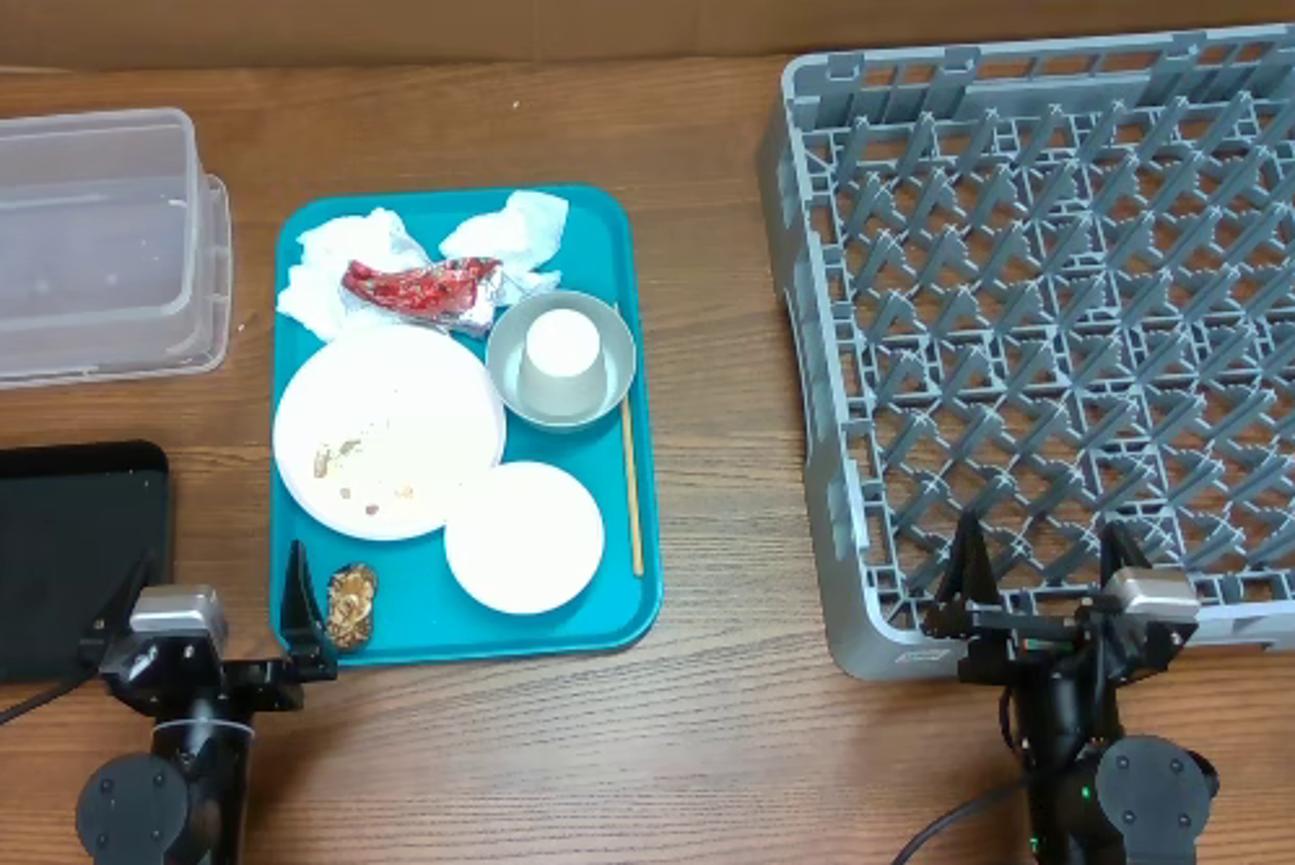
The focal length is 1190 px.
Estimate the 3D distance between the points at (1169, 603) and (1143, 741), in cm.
13.6
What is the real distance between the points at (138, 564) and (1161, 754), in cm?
59.2
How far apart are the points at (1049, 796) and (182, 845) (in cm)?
46.9
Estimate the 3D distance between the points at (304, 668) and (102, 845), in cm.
17.8
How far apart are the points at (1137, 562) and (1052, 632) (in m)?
0.09
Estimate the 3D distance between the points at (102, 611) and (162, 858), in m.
0.19
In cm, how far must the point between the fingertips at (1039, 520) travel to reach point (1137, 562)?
6.1
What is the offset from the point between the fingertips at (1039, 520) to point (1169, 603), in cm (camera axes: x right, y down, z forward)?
5.6, 4.7, -5.0
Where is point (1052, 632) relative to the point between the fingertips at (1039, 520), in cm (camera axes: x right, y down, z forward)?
-1.9, 6.1, -6.6
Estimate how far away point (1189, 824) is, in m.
0.58
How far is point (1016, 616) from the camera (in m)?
0.69
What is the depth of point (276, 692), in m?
0.70
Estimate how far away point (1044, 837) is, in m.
0.66
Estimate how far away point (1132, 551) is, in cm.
72.8
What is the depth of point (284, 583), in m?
0.72
